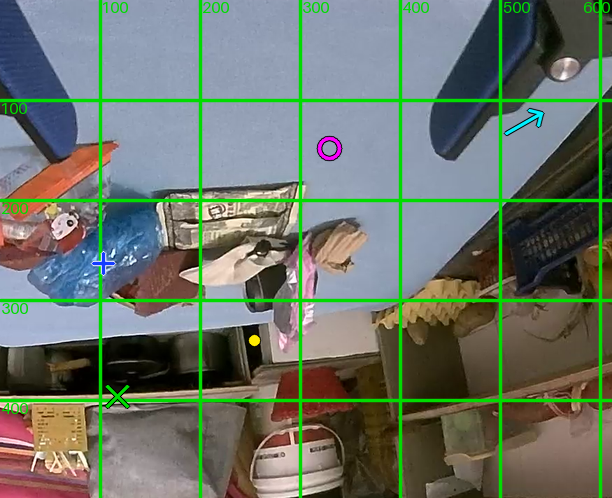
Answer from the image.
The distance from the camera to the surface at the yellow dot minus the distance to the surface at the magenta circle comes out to 0.874 metres.
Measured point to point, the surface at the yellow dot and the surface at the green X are 0.415 metres apart.
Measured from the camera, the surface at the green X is 0.963 metres away.
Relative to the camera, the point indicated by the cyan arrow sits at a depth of 0.312 metres.
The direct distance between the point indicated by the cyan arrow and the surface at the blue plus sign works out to 0.365 metres.
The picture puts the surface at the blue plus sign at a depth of 0.275 metres.
